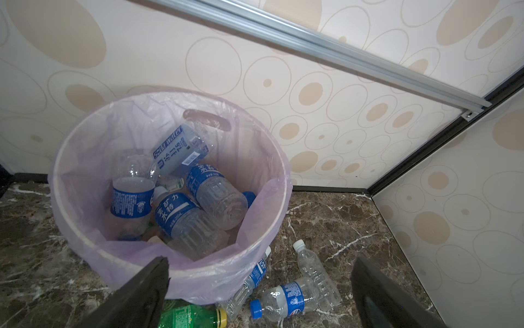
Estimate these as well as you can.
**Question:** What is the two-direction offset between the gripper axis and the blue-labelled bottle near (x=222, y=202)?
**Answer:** Go 2.2 inches left and 3.6 inches down.

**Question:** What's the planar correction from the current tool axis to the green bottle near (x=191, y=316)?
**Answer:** The gripper should go 4.7 inches left and 11.2 inches down.

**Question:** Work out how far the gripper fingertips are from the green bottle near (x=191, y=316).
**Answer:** Around 13.0 inches, I'd say.

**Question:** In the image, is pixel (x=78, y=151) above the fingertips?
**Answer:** Yes.

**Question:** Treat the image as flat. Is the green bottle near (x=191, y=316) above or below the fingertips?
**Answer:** In the image, the green bottle near (x=191, y=316) is below the fingertips.

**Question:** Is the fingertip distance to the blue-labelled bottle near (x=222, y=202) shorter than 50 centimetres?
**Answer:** Yes

